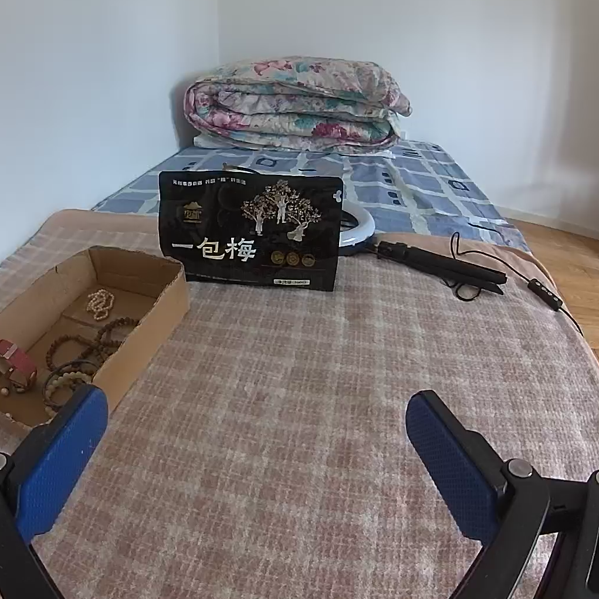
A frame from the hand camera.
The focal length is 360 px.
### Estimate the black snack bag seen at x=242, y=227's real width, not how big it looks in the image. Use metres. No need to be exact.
0.14 metres

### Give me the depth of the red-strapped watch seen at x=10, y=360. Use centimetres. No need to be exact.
29 centimetres

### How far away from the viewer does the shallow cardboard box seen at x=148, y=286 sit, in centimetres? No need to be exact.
45 centimetres

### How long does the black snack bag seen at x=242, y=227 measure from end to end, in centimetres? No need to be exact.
23 centimetres

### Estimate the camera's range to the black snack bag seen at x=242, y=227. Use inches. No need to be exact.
18 inches

